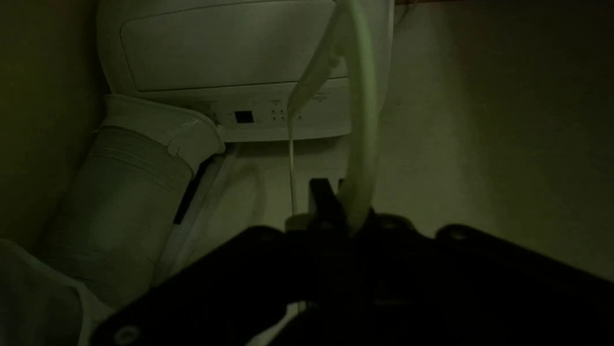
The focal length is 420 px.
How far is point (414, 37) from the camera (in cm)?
94.2
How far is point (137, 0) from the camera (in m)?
0.569
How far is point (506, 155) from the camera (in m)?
0.661
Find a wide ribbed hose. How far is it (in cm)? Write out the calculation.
Pixel: (120, 191)
Endpoints: (69, 190), (165, 240)
Size in pixels = √((165 − 69)² + (240 − 190)²) = 108 px
Real size ≈ 14.9 cm
Depth = focal length × real size ÷ size in pixels = 420 × 14.9 ÷ 108 = 57.9 cm
